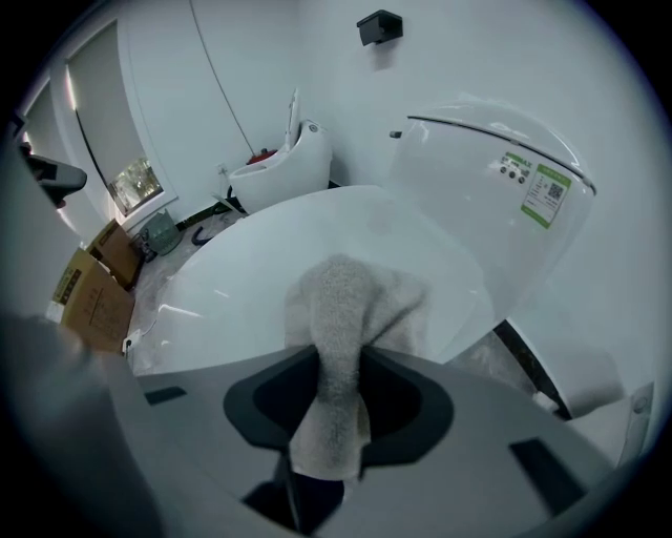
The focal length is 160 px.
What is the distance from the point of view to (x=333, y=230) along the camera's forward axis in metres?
0.276

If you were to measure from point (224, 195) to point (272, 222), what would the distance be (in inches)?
62.25

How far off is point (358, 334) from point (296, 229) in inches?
8.90

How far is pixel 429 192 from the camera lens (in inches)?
10.94

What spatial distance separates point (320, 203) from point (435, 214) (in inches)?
9.18

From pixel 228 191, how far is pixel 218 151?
1.291 feet

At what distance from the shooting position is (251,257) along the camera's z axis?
0.800 ft

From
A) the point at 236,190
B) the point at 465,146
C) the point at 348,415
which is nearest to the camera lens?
the point at 348,415

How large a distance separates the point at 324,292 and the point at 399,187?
0.352 meters

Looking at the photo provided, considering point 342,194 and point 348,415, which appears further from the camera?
point 342,194

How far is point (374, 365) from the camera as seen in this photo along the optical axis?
3.33 inches

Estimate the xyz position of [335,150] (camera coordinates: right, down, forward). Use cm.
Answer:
(-3.9, -91.9, 105.7)

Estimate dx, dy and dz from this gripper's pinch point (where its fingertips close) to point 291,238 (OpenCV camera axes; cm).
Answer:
(-7.9, -10.8, 15.9)

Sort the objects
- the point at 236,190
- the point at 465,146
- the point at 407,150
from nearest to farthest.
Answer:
the point at 465,146, the point at 407,150, the point at 236,190

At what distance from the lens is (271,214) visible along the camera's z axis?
289 mm

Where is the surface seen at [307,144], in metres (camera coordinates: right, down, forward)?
(-0.178, -0.666, 0.706)

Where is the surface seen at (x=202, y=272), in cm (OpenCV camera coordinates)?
(-23.7, 0.6, 22.0)

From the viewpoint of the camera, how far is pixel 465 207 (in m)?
0.230

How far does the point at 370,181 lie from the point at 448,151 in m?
0.775

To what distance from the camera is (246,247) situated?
250 mm

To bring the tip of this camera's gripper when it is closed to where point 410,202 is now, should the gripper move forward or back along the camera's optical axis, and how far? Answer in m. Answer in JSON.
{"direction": "forward", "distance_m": 0.220}

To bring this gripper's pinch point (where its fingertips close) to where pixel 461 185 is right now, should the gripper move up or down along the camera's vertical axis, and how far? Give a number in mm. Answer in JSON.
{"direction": "up", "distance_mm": 203}

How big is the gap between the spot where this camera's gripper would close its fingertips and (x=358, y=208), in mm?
259

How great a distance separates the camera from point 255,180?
29.34 inches

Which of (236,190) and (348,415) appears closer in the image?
(348,415)

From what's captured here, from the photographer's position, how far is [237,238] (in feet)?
0.838
